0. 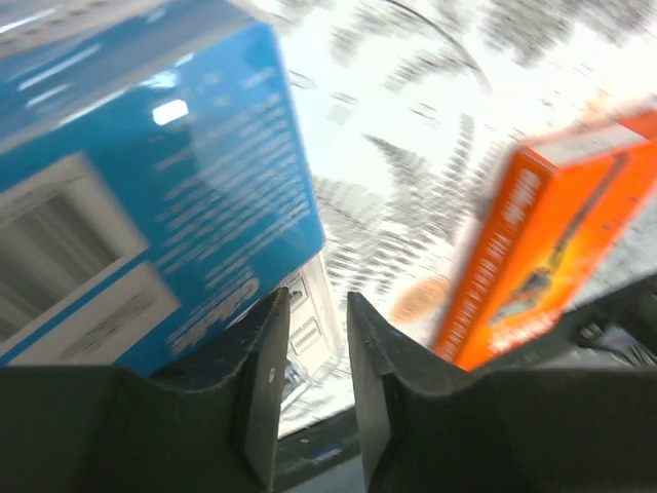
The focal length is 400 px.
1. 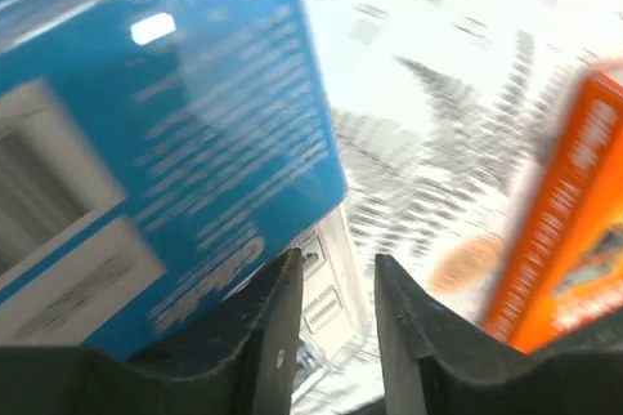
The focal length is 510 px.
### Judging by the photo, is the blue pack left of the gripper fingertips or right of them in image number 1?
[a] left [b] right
a

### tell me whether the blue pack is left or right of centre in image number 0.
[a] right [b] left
b

